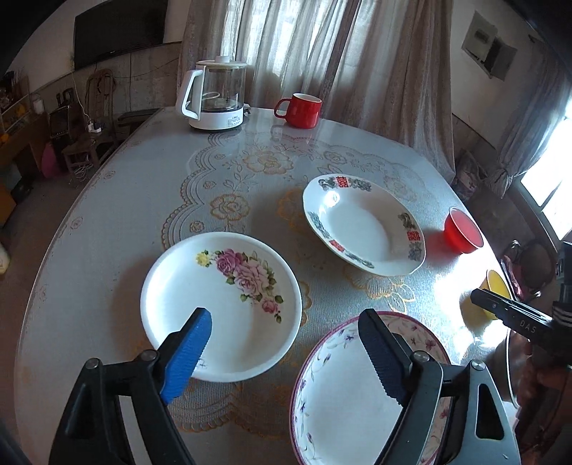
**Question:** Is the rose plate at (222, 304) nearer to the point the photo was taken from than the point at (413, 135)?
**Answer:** yes

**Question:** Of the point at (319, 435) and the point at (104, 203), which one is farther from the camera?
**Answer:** the point at (104, 203)

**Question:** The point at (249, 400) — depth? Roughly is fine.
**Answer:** 161 millimetres

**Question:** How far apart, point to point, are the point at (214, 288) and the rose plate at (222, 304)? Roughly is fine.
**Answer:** 19 millimetres

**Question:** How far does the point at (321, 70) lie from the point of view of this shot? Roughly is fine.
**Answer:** 1209 millimetres

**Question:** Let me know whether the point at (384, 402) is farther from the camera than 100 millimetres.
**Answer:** yes

